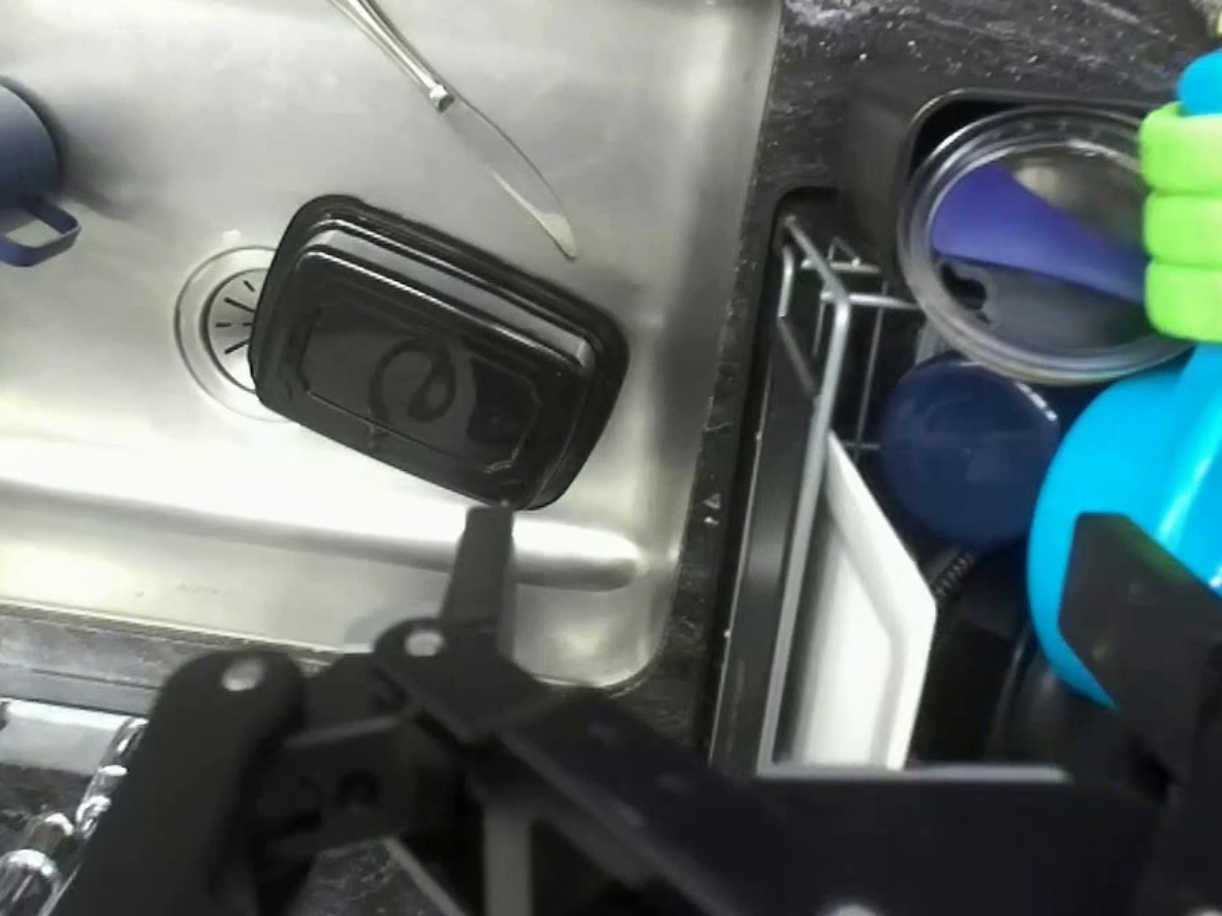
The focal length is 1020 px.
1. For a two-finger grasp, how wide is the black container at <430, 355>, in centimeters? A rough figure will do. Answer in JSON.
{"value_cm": 14}
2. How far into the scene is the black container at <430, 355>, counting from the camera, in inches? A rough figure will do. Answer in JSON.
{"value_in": 23}
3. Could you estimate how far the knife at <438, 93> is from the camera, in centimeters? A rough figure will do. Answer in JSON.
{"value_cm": 56}
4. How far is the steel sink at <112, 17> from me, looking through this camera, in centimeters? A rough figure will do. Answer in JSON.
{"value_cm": 56}
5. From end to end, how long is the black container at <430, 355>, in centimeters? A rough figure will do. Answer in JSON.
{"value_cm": 21}
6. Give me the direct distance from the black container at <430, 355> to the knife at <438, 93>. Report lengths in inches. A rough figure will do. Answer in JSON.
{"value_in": 6}
